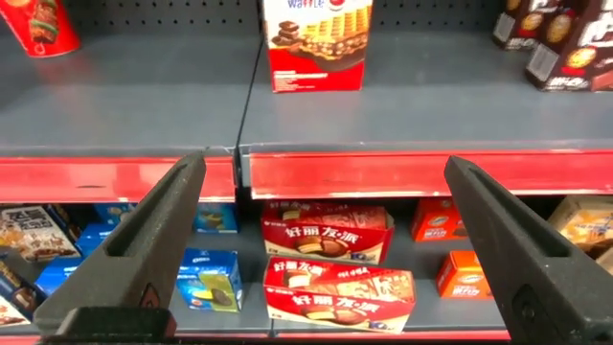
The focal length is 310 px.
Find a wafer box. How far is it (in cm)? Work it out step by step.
Location: (316, 29)
Edge pixels: (268, 46), (366, 46)
Apparent size = 366 - 268 = 98 px
True size ≈ 10.2 cm
Distance = focal length * true size / apparent size = 310 * 10.2 / 98 = 32.3 cm
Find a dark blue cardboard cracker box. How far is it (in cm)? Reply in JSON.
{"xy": [209, 286], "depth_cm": 53.6}
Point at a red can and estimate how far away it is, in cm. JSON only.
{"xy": [36, 17], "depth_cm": 39.3}
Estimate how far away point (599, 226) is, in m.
0.610
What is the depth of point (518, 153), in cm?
28.0
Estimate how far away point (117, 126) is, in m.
0.304
